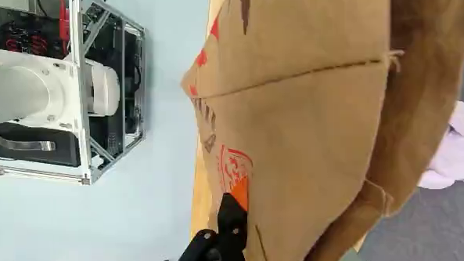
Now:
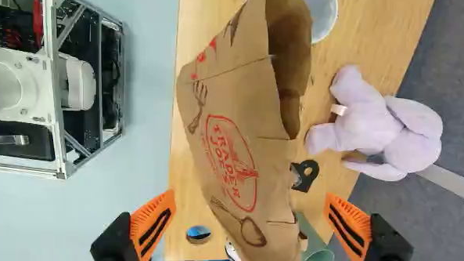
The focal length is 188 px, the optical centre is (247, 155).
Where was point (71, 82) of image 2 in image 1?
[96, 88]
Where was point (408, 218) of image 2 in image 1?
[453, 230]
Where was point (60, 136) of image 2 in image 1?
[86, 142]
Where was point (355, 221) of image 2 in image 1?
moved
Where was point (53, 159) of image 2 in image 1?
[78, 165]
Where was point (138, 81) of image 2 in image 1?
[157, 85]
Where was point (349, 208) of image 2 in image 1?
moved
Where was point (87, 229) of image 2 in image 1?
[107, 231]
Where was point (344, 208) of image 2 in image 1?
moved
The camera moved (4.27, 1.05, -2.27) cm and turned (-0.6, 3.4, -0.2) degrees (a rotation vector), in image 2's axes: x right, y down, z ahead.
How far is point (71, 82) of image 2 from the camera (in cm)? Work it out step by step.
Same point in image 1: (96, 88)
Lens distortion: small
With the camera's turn undone = (96, 88) rotated by (0.6, -3.4, 0.2) degrees = (76, 82)
Shift in x = 76 − 71 = 5 px, too small to triangulate
Depth by eye ≈ 61.3 cm
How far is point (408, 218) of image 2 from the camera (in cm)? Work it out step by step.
Same point in image 1: (453, 230)
Lens distortion: too large to triangulate
Depth by eye ≈ 49.3 cm
